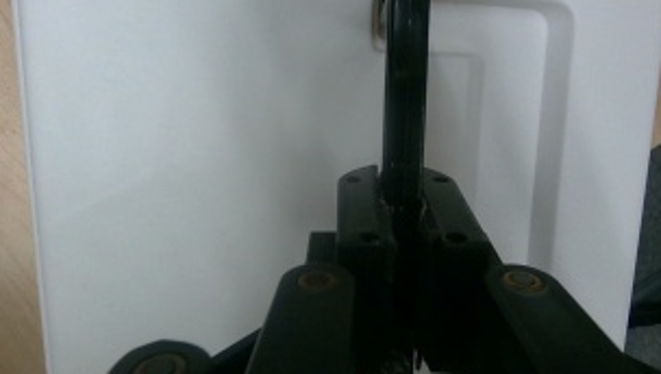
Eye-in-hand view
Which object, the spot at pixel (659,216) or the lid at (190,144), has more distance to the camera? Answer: spot at pixel (659,216)
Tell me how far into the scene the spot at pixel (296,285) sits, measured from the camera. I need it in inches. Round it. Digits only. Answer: 3
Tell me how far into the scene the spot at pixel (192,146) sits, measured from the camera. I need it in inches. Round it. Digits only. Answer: 7
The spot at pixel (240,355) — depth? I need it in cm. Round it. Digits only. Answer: 7
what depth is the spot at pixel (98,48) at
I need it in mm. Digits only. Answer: 172
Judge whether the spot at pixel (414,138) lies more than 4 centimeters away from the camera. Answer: Yes.
